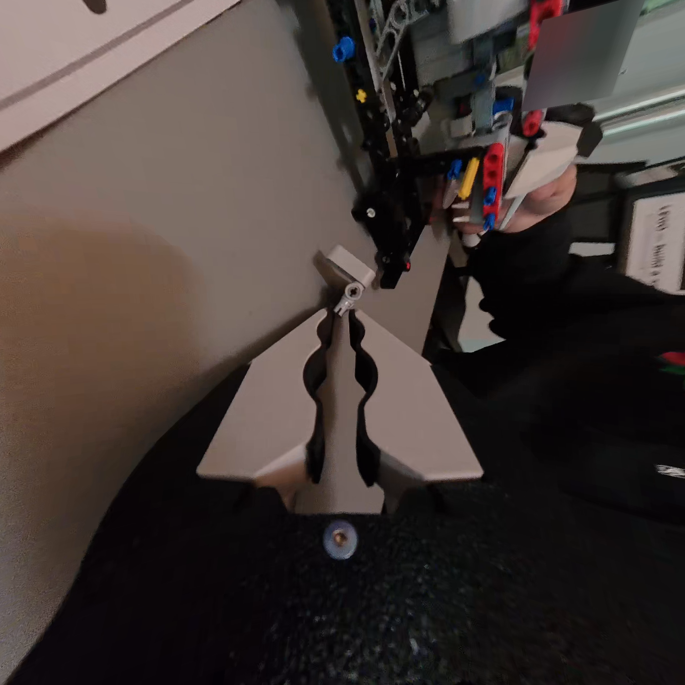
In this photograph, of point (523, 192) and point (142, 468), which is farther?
point (523, 192)

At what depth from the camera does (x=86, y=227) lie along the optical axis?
0.076 metres

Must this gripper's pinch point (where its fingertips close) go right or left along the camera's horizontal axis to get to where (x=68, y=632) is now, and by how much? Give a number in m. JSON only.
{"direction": "left", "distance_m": 0.041}

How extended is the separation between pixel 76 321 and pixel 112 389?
21mm

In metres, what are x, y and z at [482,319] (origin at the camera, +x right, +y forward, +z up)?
(0.527, 1.079, 0.088)

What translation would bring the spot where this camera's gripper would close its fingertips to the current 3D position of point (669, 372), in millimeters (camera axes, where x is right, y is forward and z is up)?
(306, 116, -42)

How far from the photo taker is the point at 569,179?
0.221 metres

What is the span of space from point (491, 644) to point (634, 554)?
0.282m

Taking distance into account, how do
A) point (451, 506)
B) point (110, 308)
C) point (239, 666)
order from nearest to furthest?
point (239, 666)
point (451, 506)
point (110, 308)

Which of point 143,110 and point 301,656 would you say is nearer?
point 301,656

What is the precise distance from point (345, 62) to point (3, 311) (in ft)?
0.469

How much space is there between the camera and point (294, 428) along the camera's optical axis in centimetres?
7.5

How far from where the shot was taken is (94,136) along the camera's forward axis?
75 mm

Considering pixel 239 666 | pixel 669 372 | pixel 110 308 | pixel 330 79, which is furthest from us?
pixel 669 372

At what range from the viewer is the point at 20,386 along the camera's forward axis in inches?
2.70

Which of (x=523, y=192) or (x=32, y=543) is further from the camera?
(x=523, y=192)

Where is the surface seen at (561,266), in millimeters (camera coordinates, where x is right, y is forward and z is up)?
(284, 372, 98)

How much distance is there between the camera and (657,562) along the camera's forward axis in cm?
20.5

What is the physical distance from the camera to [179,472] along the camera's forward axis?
64 mm

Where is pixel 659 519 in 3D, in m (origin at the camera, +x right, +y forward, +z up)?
(0.238, 0.216, -0.133)

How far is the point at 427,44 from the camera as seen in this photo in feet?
0.402

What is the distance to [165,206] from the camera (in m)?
0.090

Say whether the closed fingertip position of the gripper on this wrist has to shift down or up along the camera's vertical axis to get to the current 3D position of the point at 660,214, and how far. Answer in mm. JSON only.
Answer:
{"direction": "up", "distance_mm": 218}

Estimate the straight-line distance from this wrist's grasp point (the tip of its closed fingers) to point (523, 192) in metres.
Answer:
0.124

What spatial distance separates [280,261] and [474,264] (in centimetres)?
36.5

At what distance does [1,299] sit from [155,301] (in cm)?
3.1

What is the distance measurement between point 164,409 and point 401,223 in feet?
0.482
